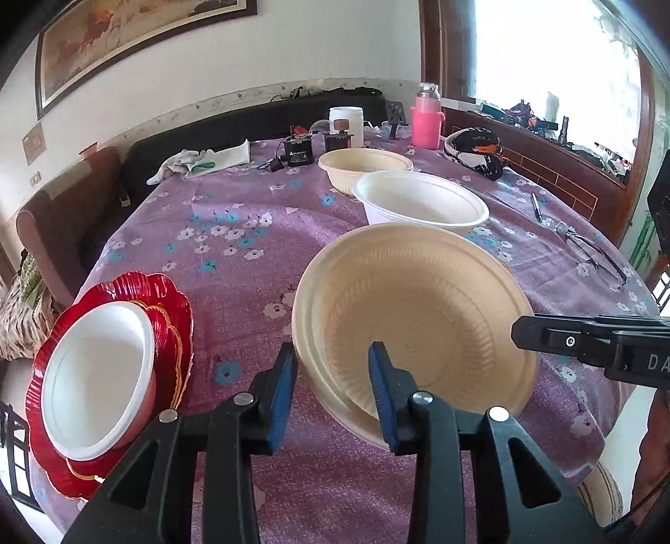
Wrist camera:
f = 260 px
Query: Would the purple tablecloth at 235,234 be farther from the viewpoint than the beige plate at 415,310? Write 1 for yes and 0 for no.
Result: 1
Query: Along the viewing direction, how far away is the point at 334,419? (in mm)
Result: 141 mm
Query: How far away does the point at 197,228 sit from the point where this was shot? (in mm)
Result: 328 mm
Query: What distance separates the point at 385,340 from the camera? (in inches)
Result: 6.3 in
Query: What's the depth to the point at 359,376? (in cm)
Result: 14.0 cm
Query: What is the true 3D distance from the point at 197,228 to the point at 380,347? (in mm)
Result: 326 mm
